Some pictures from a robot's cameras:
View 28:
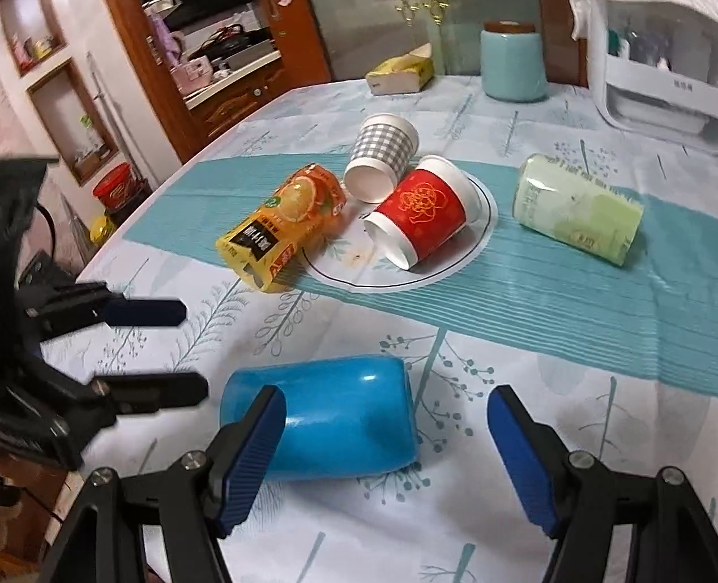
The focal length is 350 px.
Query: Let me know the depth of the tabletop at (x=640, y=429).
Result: about 14.9 cm
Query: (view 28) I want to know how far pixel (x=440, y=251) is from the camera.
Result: about 28.9 cm
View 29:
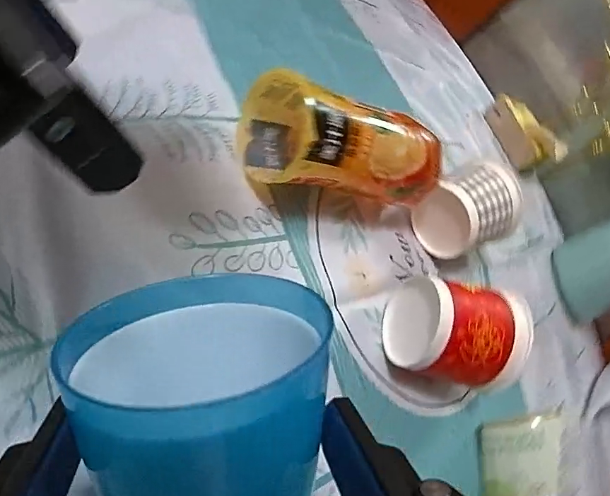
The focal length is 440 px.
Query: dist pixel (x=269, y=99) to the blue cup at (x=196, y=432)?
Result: about 20.6 cm
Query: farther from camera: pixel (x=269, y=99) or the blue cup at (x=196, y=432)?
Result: pixel (x=269, y=99)
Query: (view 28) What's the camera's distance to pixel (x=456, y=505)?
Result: about 16.2 cm
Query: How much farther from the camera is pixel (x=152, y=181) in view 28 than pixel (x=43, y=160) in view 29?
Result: 133.1 cm
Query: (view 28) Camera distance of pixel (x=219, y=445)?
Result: about 8.4 cm
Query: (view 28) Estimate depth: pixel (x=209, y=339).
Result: about 29.4 cm
